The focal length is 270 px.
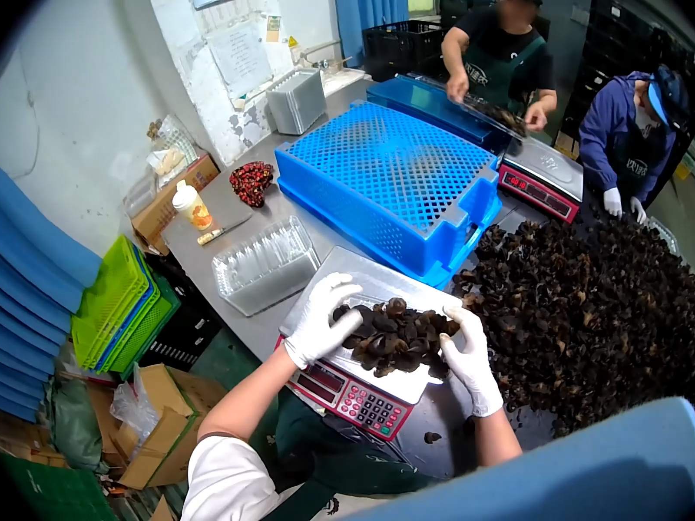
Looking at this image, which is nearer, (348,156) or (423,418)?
(423,418)

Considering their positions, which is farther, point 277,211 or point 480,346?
point 277,211

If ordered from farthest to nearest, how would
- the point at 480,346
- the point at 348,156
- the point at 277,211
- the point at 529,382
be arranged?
1. the point at 277,211
2. the point at 348,156
3. the point at 529,382
4. the point at 480,346

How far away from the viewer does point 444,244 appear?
0.542m

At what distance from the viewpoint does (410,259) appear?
573 millimetres

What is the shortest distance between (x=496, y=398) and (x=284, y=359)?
0.322 m

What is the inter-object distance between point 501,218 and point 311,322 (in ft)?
2.065

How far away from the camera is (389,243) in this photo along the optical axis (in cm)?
59.6

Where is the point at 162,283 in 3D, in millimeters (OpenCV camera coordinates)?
(-998, 119, 1185)

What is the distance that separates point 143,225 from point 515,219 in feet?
4.493

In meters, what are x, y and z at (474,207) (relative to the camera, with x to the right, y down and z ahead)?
(0.323, -0.136, 0.617)

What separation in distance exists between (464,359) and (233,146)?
3.483ft

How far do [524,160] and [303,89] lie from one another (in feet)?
2.770

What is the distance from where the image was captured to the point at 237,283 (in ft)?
1.844

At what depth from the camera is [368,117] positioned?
0.727 metres

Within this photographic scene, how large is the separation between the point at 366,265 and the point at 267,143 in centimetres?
80.3

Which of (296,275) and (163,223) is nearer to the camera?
(296,275)

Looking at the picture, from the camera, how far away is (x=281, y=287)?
0.595m

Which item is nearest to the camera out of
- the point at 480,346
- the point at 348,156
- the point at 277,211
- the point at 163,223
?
the point at 480,346

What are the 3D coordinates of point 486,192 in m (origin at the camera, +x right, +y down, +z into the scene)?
(0.332, -0.166, 0.564)

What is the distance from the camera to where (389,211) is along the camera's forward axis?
21.06 inches

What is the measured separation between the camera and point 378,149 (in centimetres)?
63.8

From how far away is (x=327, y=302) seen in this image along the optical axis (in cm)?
38.1
